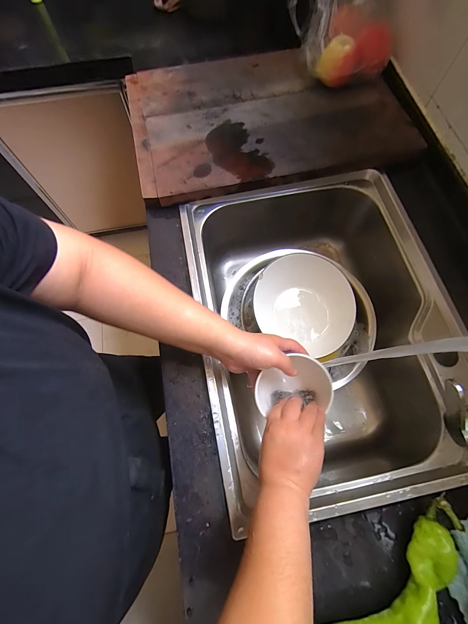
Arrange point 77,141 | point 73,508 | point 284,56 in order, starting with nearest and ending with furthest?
1. point 73,508
2. point 284,56
3. point 77,141

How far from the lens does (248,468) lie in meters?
0.402

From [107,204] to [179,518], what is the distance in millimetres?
1307

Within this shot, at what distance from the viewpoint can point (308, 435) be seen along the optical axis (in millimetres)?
339

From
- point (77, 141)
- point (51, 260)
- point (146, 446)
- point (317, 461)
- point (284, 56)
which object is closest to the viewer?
point (51, 260)

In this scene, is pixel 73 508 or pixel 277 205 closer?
pixel 73 508

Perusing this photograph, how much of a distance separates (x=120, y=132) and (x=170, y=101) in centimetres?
46.4

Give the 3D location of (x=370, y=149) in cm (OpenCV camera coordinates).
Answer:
(27.9, -33.2, 56.7)

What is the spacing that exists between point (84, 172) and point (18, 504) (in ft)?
4.270

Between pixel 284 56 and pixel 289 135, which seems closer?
pixel 289 135

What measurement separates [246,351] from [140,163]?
0.459 metres

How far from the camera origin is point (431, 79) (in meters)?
0.556

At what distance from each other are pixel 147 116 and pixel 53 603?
755mm

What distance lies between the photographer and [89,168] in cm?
113.8

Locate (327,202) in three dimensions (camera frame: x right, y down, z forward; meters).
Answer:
(0.206, -0.241, 0.612)

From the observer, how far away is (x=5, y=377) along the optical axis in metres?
0.185

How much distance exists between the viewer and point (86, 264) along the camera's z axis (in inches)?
11.71

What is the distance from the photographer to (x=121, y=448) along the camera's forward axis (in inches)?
9.92

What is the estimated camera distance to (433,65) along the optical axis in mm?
554

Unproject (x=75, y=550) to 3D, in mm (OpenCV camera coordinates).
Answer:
(-101, 152, 177)

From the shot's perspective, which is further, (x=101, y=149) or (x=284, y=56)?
(x=101, y=149)

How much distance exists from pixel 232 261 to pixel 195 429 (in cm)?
41.7

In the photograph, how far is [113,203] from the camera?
1275 mm
